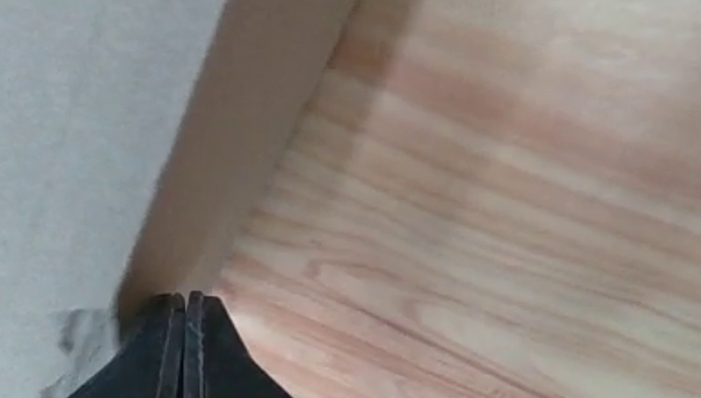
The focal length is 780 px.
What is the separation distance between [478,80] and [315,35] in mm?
35

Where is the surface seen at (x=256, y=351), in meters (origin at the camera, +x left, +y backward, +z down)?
(0.025, -0.203, 0.040)

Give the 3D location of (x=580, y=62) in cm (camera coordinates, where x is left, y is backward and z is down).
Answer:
(-4.4, -16.9, -2.7)

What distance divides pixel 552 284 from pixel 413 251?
0.100 ft

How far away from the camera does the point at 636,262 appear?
0.179 m

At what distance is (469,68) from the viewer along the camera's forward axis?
17.2 centimetres

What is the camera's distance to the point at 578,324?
0.186 metres

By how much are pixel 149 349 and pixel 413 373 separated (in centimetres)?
10.1

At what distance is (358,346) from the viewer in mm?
197

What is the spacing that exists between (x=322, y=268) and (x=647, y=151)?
0.073m

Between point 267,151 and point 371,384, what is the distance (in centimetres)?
6.5

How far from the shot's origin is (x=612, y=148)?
0.173 m

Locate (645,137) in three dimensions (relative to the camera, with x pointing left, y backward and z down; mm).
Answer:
(-57, -171, -12)

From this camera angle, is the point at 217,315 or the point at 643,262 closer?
the point at 217,315

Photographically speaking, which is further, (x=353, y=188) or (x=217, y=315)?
(x=353, y=188)

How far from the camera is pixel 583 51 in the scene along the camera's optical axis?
16.8 cm

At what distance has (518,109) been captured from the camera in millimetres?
173

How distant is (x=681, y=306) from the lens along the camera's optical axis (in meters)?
0.181

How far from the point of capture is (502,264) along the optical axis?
0.184 m

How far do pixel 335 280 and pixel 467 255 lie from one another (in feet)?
0.103
